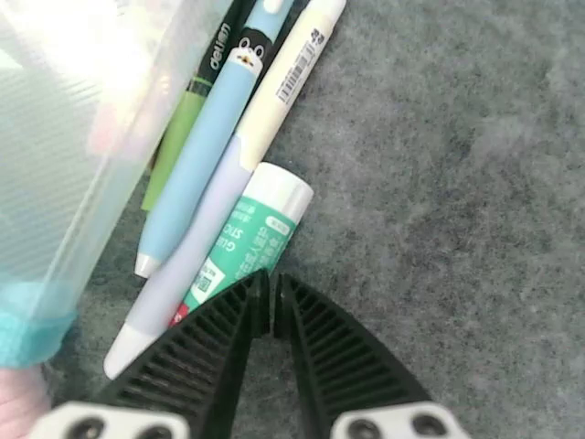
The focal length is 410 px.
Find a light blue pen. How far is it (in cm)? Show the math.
Location: (207, 133)
Edge pixels: (193, 126), (226, 143)
Apparent size = √((226 - 193)² + (143 - 126)²) = 37 px
True size ≈ 1.1 cm
Distance from the camera = focal length × true size / apparent size = 410 × 1.1 / 37 = 12.2 cm
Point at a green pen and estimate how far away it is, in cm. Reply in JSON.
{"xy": [173, 143], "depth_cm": 13.0}
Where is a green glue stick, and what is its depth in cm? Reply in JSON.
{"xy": [248, 240], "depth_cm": 12.3}
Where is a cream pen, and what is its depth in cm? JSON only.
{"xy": [275, 91], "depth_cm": 13.2}
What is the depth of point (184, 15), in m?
0.134
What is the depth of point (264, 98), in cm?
13.1
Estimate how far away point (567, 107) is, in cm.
15.8
